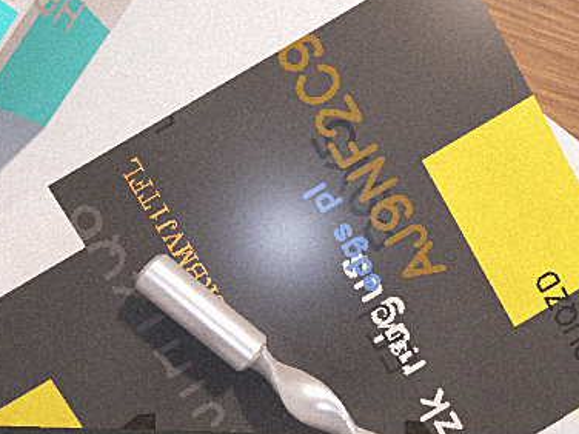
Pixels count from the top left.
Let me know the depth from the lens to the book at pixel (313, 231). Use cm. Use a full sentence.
The depth of the book at pixel (313, 231) is 12.6 centimetres.
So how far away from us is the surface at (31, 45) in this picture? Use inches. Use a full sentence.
The surface at (31, 45) is at a depth of 5.2 inches.
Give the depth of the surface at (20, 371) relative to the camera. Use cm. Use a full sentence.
The surface at (20, 371) is at a depth of 12.6 centimetres.
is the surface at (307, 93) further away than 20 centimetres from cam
nope
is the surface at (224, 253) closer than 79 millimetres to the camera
nope
